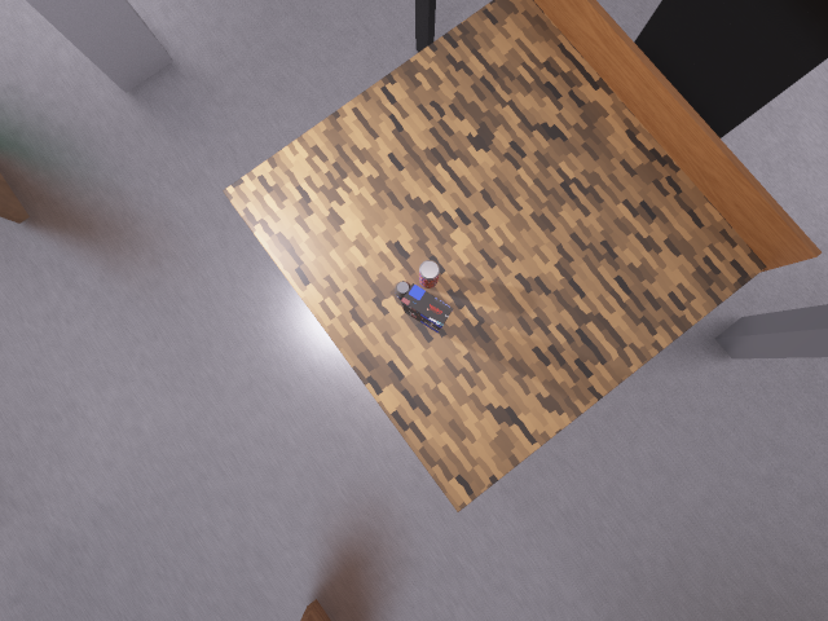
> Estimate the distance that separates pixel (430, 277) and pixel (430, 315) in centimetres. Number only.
13.6
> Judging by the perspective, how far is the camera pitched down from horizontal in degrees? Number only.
83
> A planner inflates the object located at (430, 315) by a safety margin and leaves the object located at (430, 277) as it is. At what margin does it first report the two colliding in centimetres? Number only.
3.8
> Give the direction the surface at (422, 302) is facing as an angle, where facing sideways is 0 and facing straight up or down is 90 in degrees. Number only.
90
